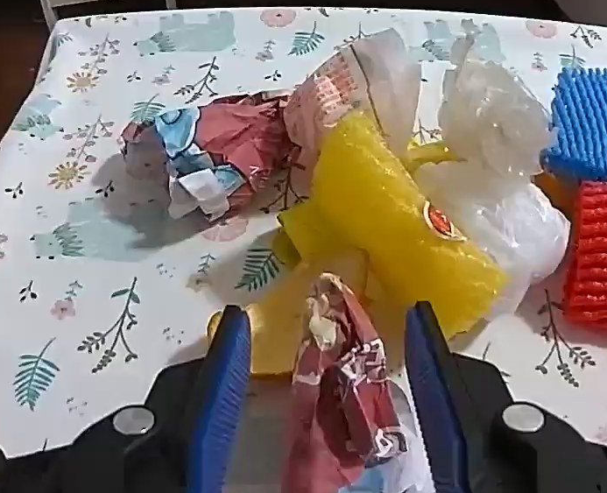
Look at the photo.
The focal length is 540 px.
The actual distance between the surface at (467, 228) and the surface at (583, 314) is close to 0.066 m.
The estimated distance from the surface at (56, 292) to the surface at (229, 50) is 0.189 m.
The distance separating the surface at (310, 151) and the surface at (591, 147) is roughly 0.123 m.
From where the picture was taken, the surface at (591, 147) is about 0.203 m away.
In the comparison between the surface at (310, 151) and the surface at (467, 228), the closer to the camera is the surface at (467, 228).
